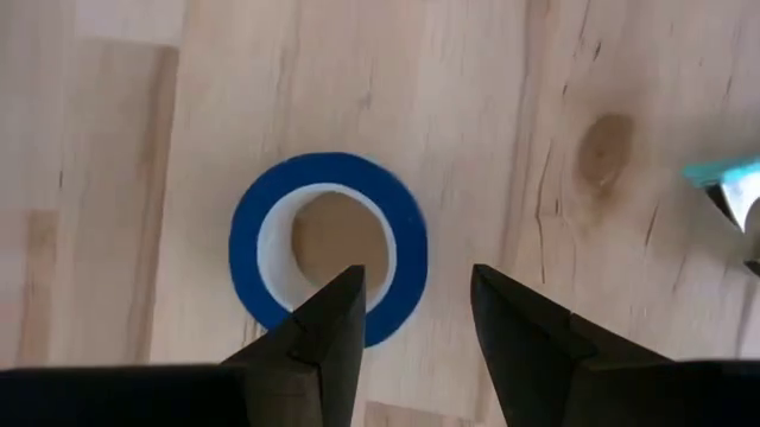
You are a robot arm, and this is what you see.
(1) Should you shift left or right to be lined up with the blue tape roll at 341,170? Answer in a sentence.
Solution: To grasp the blue tape roll at 341,170, the jaws have to slide left.
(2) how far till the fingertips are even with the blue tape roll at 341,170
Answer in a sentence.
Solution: The forward offset of the blue tape roll at 341,170 from the gripper's fingertips along the approach axis is 16 millimeters.
